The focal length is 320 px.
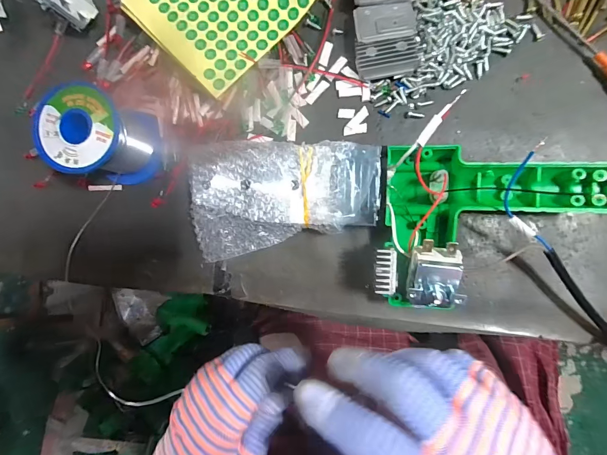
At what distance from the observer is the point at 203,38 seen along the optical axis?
0.882ft

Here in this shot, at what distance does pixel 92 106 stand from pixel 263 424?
253 millimetres

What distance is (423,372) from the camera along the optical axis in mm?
165

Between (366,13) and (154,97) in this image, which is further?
(154,97)

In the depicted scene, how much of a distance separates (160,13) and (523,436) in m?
0.38

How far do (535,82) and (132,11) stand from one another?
335 mm

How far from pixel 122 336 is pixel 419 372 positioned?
0.89 m

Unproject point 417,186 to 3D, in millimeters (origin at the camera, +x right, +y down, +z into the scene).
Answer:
(90, -33, 256)

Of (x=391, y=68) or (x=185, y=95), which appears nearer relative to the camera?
(x=391, y=68)

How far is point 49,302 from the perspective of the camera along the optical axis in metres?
1.14

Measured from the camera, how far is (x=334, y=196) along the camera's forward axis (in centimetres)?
24.2

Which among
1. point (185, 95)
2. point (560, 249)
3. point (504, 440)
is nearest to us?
point (504, 440)

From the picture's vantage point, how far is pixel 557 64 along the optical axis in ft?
0.83

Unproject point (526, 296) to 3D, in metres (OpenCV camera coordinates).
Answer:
(0.174, 0.054, 0.252)

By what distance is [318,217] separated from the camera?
245 mm

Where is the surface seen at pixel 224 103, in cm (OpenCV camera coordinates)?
(-6.9, -10.8, 28.1)

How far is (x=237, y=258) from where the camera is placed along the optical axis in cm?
27.9

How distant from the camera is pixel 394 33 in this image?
24.9 cm

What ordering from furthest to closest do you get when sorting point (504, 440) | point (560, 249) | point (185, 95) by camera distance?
point (185, 95), point (560, 249), point (504, 440)

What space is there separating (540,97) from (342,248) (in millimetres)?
195

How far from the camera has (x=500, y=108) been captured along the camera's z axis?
0.26 metres

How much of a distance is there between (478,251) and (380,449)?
174 mm
